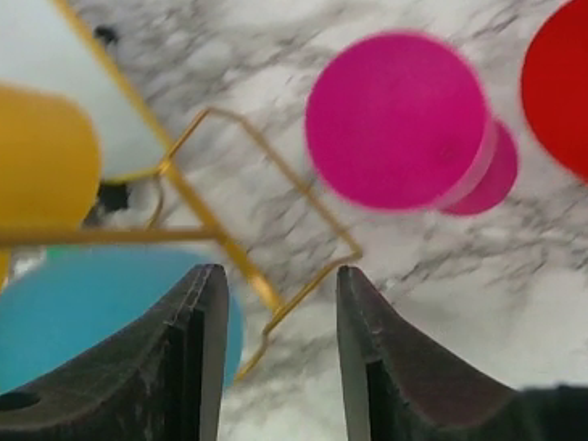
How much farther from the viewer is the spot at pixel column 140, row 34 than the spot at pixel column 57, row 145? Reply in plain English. By about 24.0 centimetres.
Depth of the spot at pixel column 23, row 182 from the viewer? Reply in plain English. 29.2 centimetres or so.
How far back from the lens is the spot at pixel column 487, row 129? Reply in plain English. The spot at pixel column 487, row 129 sits about 26.3 centimetres away.
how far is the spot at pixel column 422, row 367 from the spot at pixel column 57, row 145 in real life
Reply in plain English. Roughly 26.4 centimetres.
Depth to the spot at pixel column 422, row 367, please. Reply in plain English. Maybe 8.5 centimetres.
